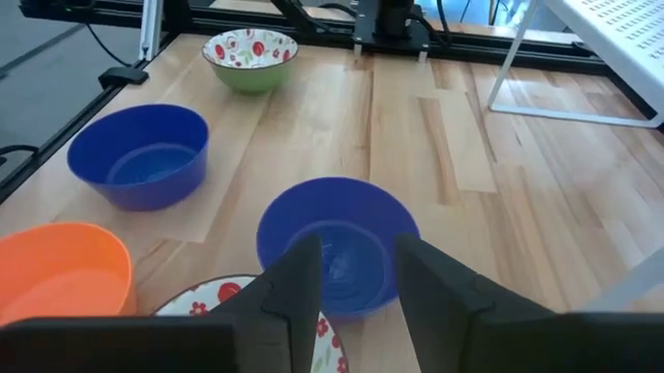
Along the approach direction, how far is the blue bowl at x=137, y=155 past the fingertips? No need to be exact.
10 inches
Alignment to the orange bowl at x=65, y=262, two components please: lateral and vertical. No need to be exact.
8 inches to the left / 3 inches down
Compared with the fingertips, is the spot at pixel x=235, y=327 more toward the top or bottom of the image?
Bottom
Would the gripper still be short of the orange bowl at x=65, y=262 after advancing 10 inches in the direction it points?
No
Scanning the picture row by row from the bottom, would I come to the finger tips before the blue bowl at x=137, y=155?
Yes
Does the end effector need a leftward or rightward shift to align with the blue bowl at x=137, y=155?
Left
